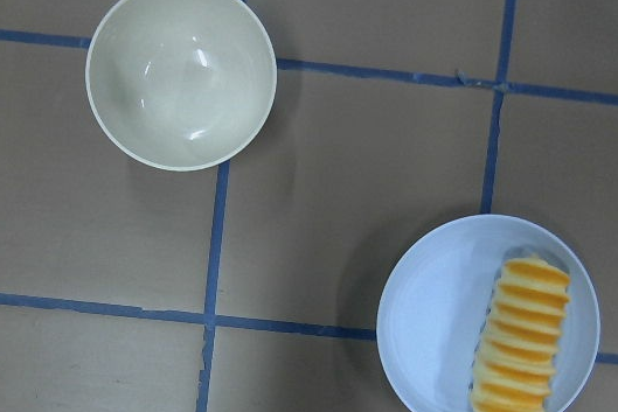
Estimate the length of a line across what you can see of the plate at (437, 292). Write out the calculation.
Physical span ≈ 19.6 cm
Opposite edges: (377, 327), (599, 327)
Span in the image = 599 - 377 = 222 px
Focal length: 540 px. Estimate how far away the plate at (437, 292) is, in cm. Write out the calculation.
Distance = focal length × physical span / span in the image = 540 × 19.6 / 222 = 47.7 cm
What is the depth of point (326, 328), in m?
0.500
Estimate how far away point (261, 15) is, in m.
0.492
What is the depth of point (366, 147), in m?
0.497
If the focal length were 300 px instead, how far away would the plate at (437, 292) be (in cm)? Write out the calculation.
Distance = focal length × physical span / span in the image = 300 × 19.6 / 222 = 26.5 cm
